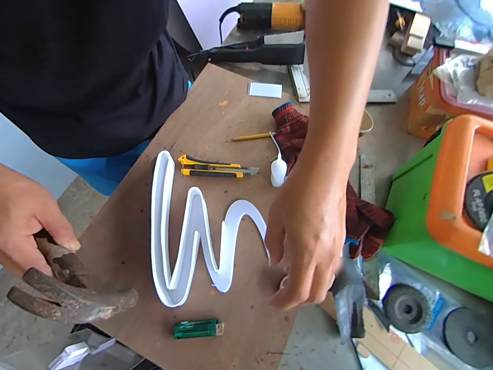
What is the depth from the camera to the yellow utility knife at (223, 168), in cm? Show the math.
Edges: (177, 158), (257, 172)
True size across the line of sight: about 17.1 cm
Size in the image = sqrt((257 - 177)^2 + (172 - 158)^2) = 81 px
Focal length: about 240 px
Depth = focal length * true size / size in the image = 240 * 17.1 / 81 = 50.7 cm
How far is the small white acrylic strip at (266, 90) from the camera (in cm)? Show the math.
Edges: (248, 88), (282, 91)
True size across the line of sight: about 8.4 cm
Size in the image = sqrt((282 - 248)^2 + (91 - 88)^2) = 34 px
Depth = focal length * true size / size in the image = 240 * 8.4 / 34 = 59.3 cm
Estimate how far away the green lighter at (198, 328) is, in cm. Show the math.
Edges: (173, 330), (224, 326)
True size across the line of sight: about 8.5 cm
Size in the image = sqrt((224 - 173)^2 + (330 - 326)^2) = 51 px
Depth = focal length * true size / size in the image = 240 * 8.5 / 51 = 40.0 cm
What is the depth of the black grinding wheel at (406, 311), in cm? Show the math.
Edges: (406, 285), (406, 333)
True size across the line of sight: about 8.5 cm
Size in the image = 333 - 285 = 48 px
Depth = focal length * true size / size in the image = 240 * 8.5 / 48 = 42.5 cm
